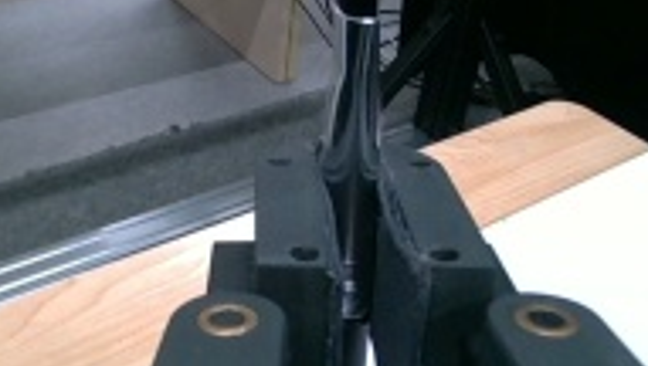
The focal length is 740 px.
Q1. For this photo, is the spot at <83, 221> or the spot at <5, 330> closer to the camera?
A1. spot at <5, 330>

Q2. distance camera the spot at <310, 49>
Use m. No need to be exact.
A2. 1.8

Q3. So how far is the spot at <5, 330> from the spot at <22, 22>? Use m. No need to be exact.
A3. 1.7

Q4. Out of the spot at <310, 66> and the spot at <592, 25>, which is closer in?
A4. spot at <592, 25>

Q5. What's the range from the camera to the spot at <22, 22>? Use m. No need to be exact.
A5. 1.9

